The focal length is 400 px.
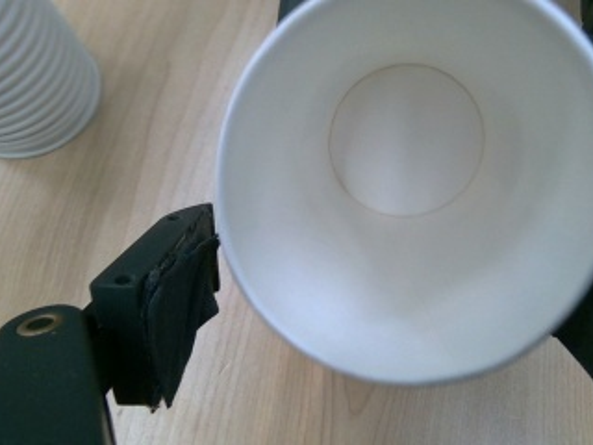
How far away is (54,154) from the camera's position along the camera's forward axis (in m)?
0.21

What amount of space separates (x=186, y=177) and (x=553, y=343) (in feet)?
0.62

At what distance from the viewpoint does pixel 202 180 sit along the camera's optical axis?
20.0 centimetres

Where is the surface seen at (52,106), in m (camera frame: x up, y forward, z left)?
(0.052, 0.190, 0.109)

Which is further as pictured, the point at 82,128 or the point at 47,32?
the point at 82,128

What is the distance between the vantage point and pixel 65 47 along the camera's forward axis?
18.8 cm

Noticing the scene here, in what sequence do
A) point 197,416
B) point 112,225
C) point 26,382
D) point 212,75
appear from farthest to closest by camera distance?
1. point 212,75
2. point 112,225
3. point 197,416
4. point 26,382

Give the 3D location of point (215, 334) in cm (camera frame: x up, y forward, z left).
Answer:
(-4.9, 17.8, 3.5)

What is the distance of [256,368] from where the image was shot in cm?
17.4

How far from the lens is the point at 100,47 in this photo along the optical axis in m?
0.22

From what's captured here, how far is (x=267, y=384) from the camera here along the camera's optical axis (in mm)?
172

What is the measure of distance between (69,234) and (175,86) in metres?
0.09

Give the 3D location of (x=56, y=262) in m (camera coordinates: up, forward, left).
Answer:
(-0.018, 0.190, 0.108)

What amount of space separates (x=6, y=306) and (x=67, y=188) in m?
0.06

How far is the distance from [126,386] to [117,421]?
118 millimetres

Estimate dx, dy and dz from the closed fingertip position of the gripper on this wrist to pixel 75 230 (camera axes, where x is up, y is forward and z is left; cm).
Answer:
(0.4, 8.2, 12.1)

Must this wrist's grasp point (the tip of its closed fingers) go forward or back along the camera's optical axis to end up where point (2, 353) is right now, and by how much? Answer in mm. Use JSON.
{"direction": "back", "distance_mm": 54}

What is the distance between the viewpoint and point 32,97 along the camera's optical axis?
180mm

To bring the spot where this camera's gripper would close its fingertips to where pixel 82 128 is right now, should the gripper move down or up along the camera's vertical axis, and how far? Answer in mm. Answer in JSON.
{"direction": "up", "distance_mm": 54}

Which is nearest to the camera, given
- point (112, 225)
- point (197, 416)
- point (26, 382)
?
point (26, 382)

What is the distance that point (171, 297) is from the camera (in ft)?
0.24

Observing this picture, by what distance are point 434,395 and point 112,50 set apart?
0.24m

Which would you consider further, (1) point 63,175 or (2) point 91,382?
(1) point 63,175

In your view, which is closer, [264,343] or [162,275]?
[162,275]

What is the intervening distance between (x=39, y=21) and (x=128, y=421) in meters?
0.17

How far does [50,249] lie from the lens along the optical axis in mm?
192

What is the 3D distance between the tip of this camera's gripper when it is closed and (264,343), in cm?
8.5
